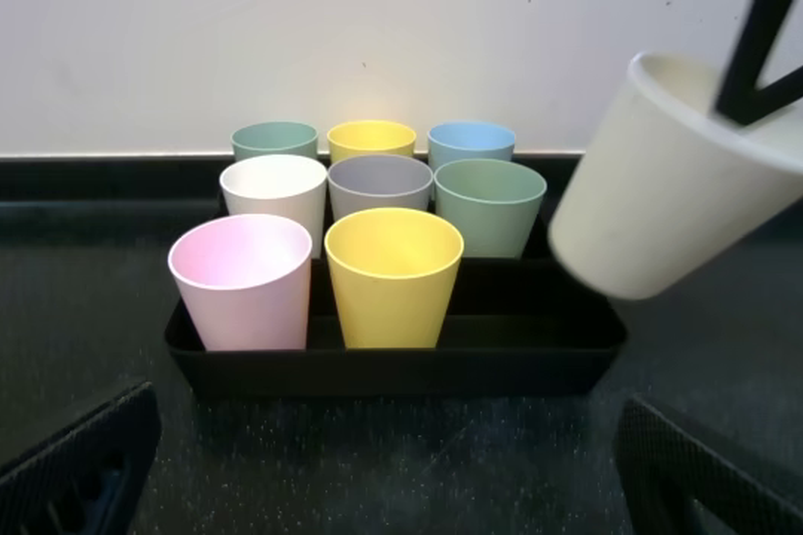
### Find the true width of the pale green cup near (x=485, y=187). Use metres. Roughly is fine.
roughly 0.06 metres

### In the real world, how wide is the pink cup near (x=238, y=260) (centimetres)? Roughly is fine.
roughly 6 centimetres

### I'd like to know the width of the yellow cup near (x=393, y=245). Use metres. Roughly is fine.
roughly 0.06 metres

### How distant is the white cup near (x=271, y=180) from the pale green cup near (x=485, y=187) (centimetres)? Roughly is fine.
roughly 16 centimetres

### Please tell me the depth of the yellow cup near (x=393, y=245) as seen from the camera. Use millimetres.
roughly 298 millimetres

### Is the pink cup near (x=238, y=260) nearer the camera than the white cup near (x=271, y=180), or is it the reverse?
the pink cup

